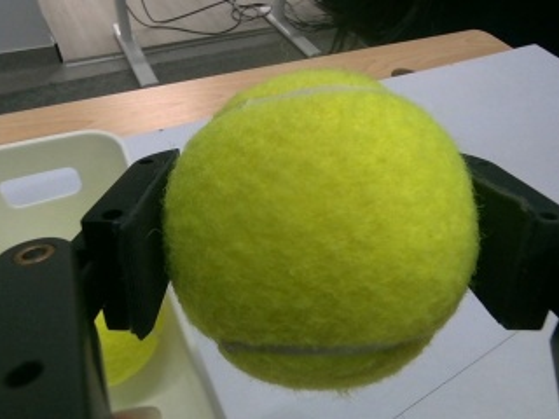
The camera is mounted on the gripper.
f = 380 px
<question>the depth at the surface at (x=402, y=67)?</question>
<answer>approx. 21.5 inches</answer>
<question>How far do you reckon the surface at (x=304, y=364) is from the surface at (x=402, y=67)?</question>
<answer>approx. 21.8 inches</answer>
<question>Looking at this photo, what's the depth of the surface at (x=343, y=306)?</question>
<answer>approx. 2.7 inches</answer>
